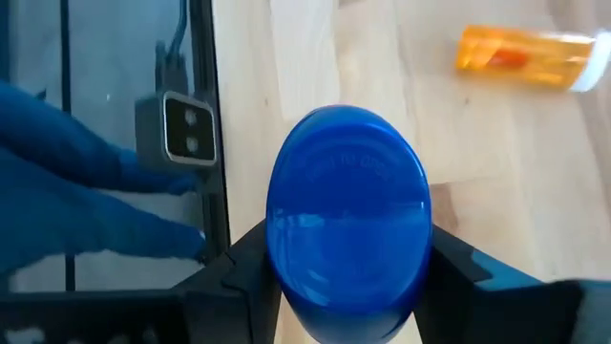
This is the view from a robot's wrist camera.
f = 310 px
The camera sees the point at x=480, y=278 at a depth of 0.06 m.
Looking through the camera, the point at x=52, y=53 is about 1.65 m away.
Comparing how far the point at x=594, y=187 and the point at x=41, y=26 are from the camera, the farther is the point at x=41, y=26.
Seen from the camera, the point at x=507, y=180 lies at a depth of 0.16 m.
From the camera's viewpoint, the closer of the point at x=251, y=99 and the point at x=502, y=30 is the point at x=502, y=30.
